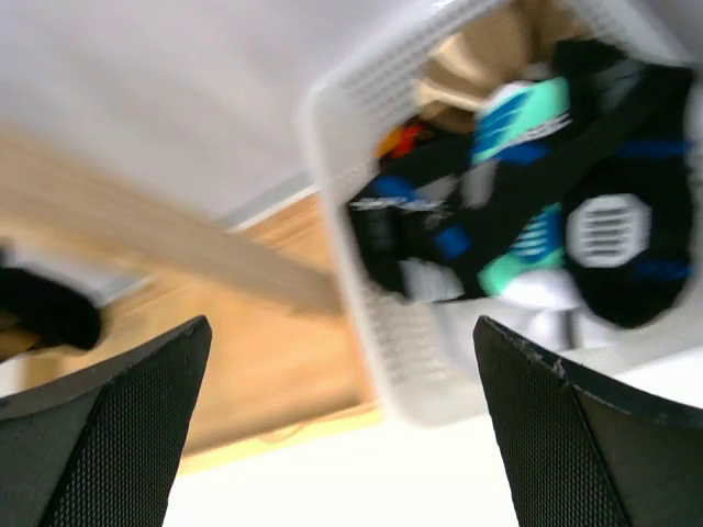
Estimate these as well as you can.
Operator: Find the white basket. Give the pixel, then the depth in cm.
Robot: (363, 264), 35.7 cm
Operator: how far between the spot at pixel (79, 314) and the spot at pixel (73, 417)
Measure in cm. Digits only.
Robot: 59.1
